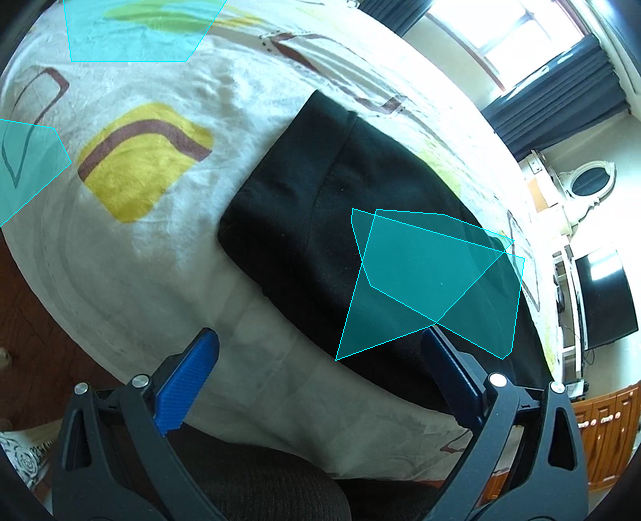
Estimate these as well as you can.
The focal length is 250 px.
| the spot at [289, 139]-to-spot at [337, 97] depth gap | 86 mm |
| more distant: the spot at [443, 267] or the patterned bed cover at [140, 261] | The spot at [443, 267] |
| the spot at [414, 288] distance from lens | 153 mm |
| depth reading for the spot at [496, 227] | 362 mm |
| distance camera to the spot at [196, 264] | 110 mm |
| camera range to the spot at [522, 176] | 1110 mm |
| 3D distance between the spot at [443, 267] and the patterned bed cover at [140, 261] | 201 mm |
